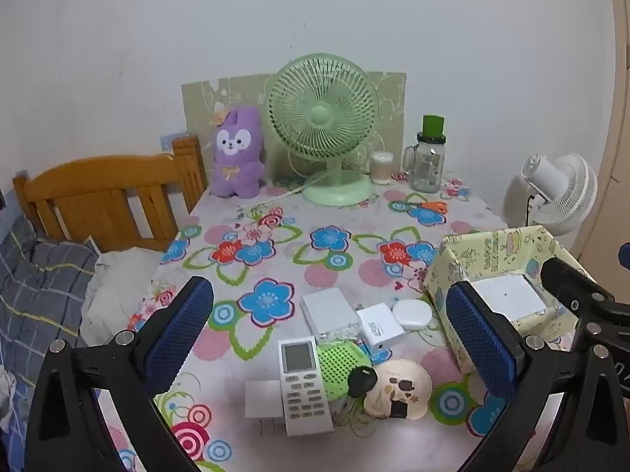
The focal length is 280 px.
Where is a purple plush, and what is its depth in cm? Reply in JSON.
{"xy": [237, 154], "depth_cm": 62.6}
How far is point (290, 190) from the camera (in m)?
0.689
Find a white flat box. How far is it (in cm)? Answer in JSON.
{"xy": [329, 313], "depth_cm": 31.7}
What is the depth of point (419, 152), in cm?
64.1
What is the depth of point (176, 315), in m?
0.076
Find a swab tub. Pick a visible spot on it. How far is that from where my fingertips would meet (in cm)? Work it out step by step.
Where the fingertips would meet: pixel (328, 271), depth: about 13.1 cm
Swab tub: pixel (381, 168), depth: about 69.7 cm
Forward = object depth - fingertip depth = 69.7 - 13.1 = 56.6 cm
Right of the fingertips: about 13.4 cm
Down from the fingertips: about -11.2 cm
Straight-line distance = sqrt(forward^2 + right^2 + down^2) = sqrt(56.6^2 + 13.4^2 + (-11.2)^2) = 59.2 cm
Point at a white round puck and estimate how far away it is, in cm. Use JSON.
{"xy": [412, 314], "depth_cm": 32.8}
